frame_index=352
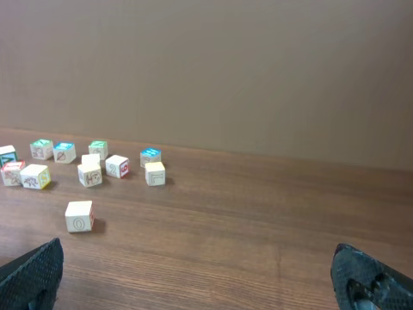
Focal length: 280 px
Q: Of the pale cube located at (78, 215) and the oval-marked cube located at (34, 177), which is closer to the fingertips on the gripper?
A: The pale cube.
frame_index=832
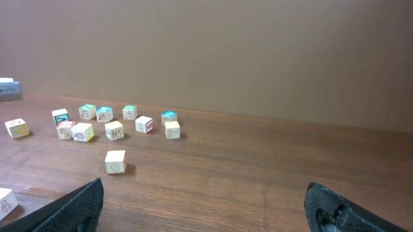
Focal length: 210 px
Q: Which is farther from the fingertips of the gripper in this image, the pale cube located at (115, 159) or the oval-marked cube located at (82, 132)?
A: The oval-marked cube.
